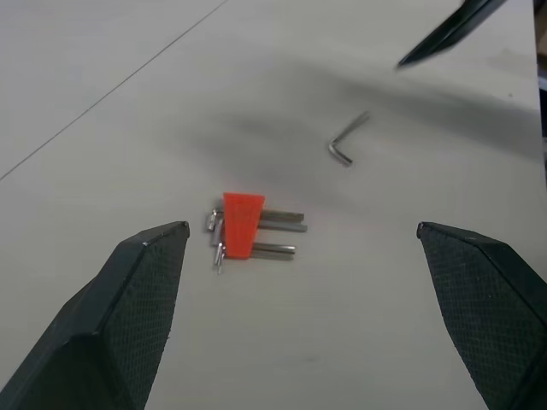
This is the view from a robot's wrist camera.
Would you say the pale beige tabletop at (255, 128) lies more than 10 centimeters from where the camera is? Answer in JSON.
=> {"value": true}
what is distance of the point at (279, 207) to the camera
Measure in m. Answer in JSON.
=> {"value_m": 0.24}
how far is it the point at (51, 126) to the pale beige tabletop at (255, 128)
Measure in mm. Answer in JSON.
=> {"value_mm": 164}
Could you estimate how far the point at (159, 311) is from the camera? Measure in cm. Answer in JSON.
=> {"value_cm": 8}
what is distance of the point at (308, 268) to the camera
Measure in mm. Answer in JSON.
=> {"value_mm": 211}
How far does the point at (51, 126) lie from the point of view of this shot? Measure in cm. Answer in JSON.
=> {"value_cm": 27}
